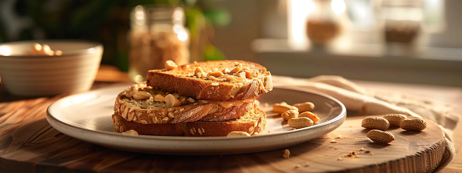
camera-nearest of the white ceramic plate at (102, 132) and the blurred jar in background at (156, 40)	The white ceramic plate
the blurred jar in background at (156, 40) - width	9.1 cm
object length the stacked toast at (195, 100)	13.9 cm
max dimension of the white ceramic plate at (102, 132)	23.8 cm
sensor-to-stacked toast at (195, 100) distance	60.4 cm
